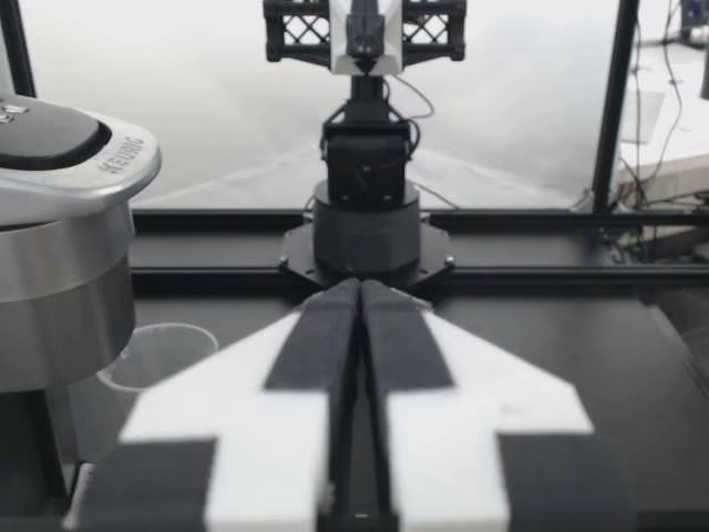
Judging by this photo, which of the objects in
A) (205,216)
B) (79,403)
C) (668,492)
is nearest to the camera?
(668,492)

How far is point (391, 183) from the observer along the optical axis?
0.689m

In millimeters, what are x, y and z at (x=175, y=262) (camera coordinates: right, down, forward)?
(-243, 0, 856)

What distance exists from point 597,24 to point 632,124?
0.245 metres

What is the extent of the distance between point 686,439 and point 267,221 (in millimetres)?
586

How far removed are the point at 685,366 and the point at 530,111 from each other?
51.7 centimetres

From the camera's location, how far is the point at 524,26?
100.7 cm

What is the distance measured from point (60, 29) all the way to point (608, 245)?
810 mm

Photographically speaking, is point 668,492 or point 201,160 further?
point 201,160

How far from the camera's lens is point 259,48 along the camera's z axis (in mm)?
1014

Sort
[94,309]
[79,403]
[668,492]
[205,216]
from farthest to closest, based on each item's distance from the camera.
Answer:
[205,216] → [79,403] → [668,492] → [94,309]

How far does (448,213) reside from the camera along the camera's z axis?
950 mm

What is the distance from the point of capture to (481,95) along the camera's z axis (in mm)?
1057

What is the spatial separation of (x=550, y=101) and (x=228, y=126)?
1.581 ft

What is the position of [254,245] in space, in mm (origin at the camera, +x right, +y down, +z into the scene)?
(-155, -21, 896)

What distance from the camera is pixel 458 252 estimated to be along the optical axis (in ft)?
2.880

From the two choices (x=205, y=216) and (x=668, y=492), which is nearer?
(x=668, y=492)

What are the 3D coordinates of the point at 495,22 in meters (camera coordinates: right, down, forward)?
(0.170, -0.342, 1.008)

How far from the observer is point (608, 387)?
24.87 inches

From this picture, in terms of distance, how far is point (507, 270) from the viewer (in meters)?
0.797

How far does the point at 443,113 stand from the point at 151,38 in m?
0.438

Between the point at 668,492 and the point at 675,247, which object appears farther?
the point at 675,247

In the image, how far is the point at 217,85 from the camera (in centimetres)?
103.8
